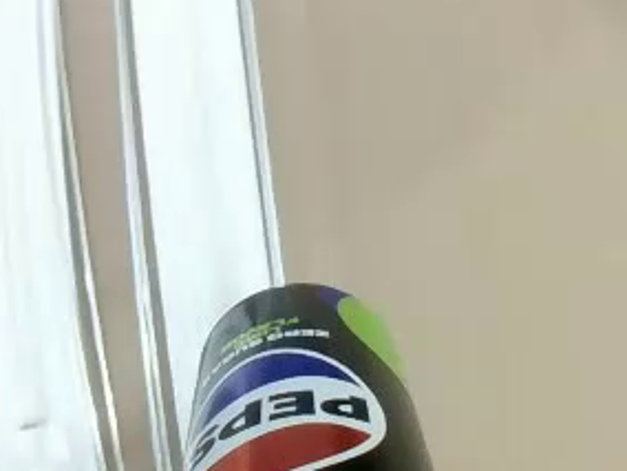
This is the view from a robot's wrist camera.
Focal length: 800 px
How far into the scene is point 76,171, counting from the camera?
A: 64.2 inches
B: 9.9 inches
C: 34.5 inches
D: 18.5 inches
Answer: D
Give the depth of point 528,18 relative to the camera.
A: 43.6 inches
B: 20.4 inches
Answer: B
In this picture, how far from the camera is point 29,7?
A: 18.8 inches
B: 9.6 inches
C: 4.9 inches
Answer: A
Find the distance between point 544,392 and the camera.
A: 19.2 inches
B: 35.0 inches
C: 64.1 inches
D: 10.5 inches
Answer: A
